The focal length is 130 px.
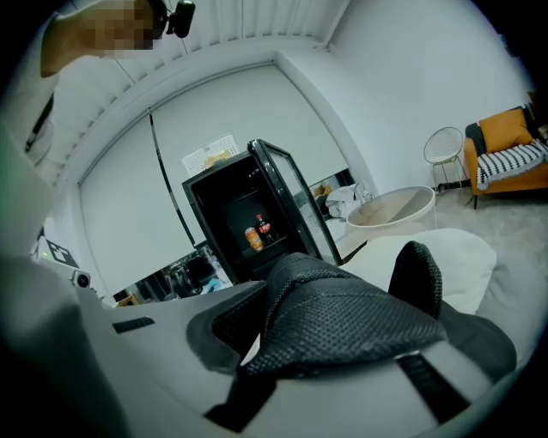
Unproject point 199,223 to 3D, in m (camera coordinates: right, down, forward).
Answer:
(-0.315, 0.021, 0.506)

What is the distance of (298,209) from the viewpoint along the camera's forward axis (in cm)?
51.3

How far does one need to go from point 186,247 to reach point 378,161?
6.766 feet

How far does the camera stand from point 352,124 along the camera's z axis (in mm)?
1023

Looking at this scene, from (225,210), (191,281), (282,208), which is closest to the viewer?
(282,208)

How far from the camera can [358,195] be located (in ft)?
3.309

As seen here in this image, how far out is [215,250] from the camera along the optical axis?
1.682 feet

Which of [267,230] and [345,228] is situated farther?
[345,228]

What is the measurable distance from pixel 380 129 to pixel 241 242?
1909 mm

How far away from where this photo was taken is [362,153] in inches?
40.58

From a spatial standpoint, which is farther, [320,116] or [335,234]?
[320,116]

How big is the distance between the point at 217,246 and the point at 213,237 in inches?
1.72

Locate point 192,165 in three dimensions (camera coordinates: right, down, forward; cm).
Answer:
(-44.8, -29.6, 61.5)

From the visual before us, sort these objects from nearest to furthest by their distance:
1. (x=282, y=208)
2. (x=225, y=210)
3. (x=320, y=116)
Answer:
1. (x=282, y=208)
2. (x=225, y=210)
3. (x=320, y=116)

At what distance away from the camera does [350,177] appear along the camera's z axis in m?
1.281

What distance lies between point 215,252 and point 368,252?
0.581 meters

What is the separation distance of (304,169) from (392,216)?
3.010ft

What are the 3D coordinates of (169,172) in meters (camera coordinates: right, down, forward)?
(-0.996, -0.445, 0.996)

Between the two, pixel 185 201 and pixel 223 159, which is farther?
pixel 185 201

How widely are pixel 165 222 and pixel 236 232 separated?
0.838 meters

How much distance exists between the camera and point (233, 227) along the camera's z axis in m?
0.755

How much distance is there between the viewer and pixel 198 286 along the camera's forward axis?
1.013 meters

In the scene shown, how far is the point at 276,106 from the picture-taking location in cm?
111.8
